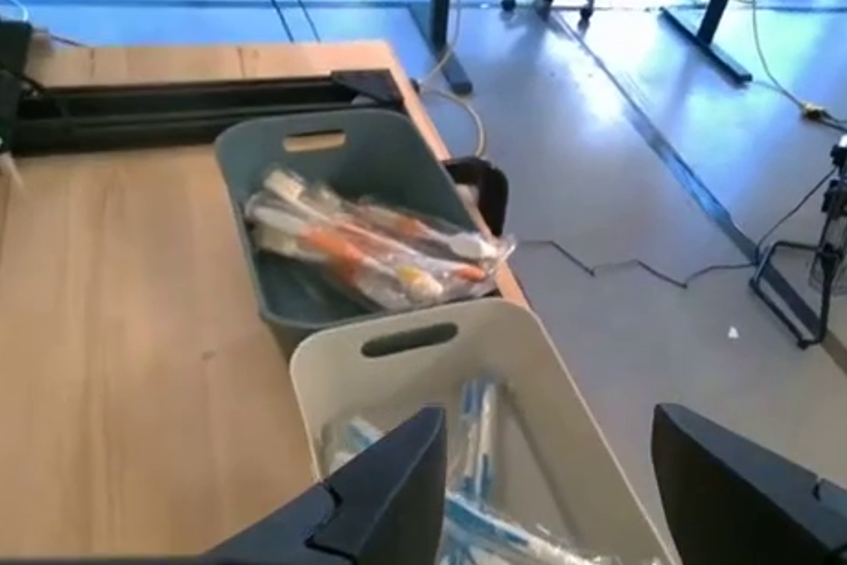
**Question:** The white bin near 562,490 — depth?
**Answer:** 34.1 cm

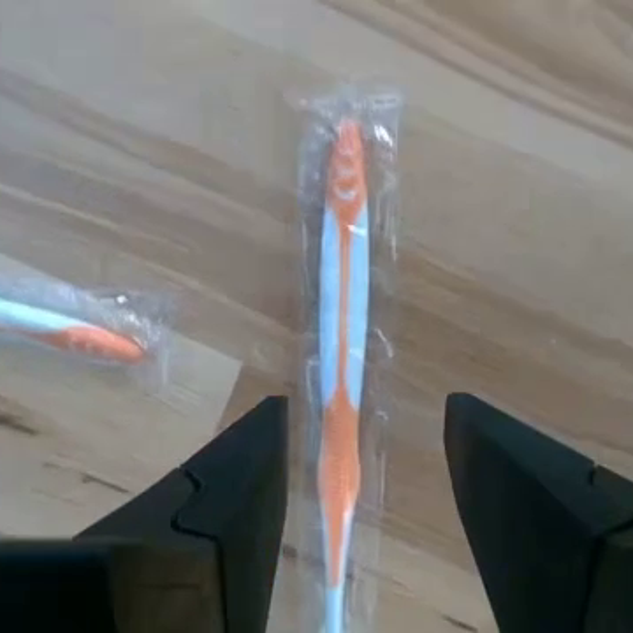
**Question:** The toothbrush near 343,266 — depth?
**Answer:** 16.6 cm

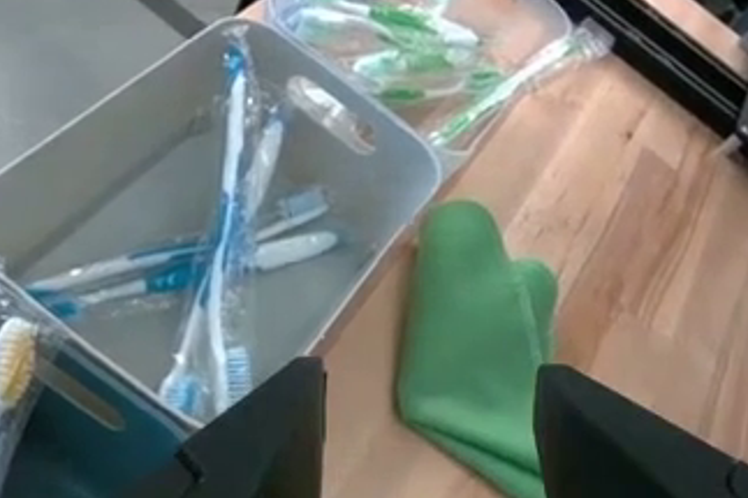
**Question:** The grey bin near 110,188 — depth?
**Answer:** 36.5 cm

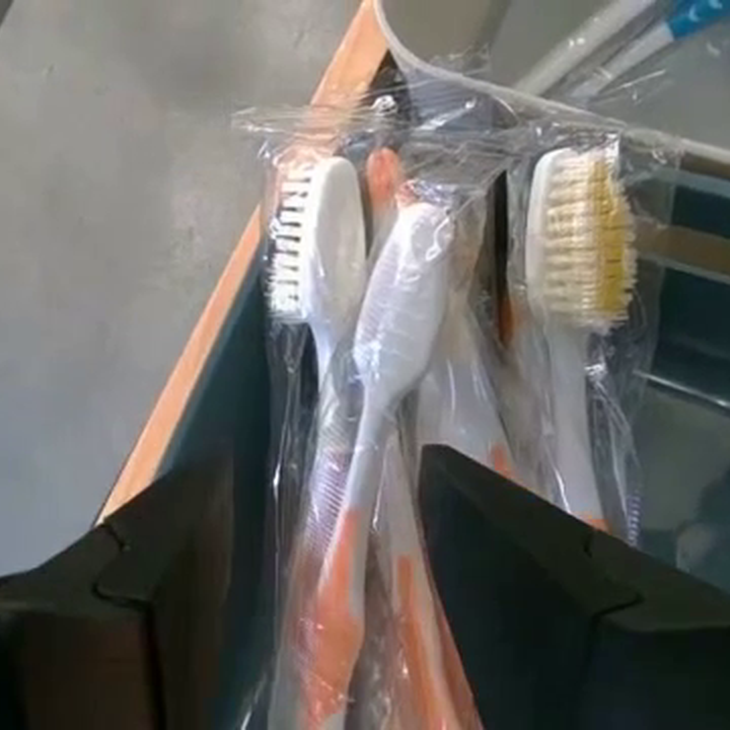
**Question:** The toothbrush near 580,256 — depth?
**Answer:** 10.7 cm

